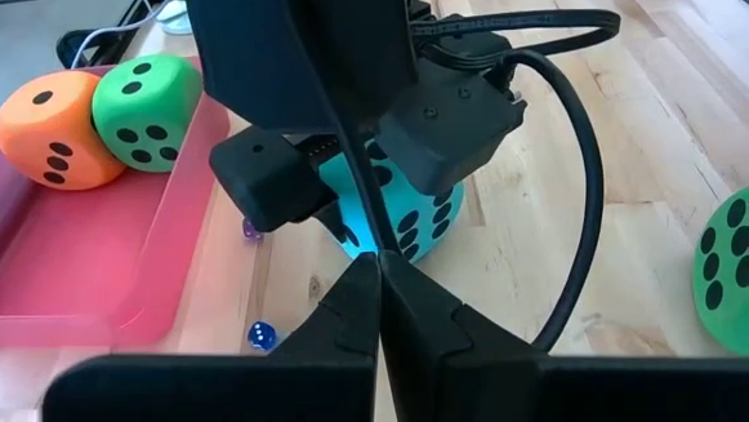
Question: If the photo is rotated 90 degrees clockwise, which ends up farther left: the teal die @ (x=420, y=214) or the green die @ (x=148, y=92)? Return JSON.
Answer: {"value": "the teal die"}

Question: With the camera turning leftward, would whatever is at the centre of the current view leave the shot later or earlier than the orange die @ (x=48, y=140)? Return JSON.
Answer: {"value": "earlier"}

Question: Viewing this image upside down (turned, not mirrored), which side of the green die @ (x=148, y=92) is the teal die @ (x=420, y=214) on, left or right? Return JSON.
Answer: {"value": "left"}

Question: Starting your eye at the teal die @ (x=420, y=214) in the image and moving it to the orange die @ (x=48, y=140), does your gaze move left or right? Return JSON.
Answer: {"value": "left"}

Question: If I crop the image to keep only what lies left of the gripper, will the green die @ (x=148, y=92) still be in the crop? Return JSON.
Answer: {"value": "yes"}

